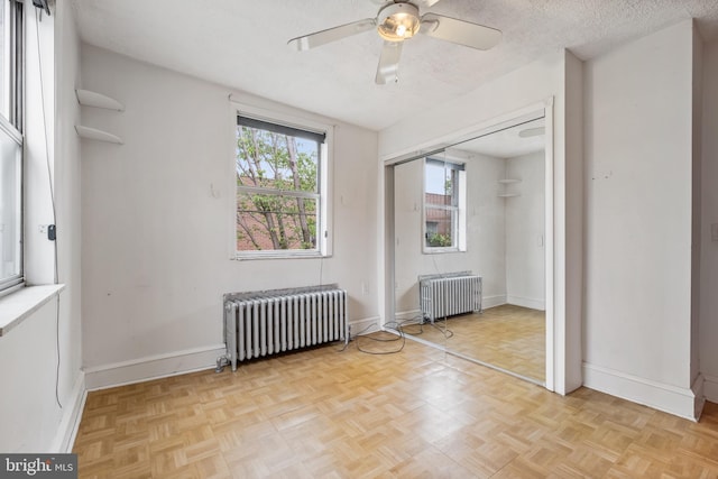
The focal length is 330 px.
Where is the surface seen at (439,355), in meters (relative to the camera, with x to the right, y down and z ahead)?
(0.80, 1.16, 3.27)

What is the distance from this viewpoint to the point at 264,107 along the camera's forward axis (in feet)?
10.6

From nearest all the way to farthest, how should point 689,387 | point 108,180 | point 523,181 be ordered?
point 689,387
point 108,180
point 523,181

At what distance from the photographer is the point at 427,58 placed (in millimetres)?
2523

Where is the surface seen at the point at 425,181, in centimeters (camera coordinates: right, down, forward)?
(83, -72, 405)

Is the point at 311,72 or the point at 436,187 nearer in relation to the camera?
the point at 311,72

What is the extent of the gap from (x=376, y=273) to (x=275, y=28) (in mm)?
2801

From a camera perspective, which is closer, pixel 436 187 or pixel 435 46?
pixel 435 46

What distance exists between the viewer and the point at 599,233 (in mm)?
2469

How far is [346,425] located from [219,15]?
268 centimetres

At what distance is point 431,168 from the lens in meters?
3.93

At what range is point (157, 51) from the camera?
2.46 metres

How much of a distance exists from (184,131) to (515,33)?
2.69m

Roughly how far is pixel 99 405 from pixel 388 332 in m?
2.80

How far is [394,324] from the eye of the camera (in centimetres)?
411

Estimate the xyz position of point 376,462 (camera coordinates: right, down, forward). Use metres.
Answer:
(0.09, 1.14, 1.67)

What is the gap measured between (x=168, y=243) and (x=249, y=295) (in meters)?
0.85

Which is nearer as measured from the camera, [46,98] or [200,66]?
[46,98]

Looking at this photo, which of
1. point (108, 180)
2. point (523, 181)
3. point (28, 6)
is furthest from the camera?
point (523, 181)

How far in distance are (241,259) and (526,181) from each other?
9.09ft

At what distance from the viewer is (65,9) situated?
191 cm

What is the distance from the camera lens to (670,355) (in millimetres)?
2162

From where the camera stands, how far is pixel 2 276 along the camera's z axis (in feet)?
4.48
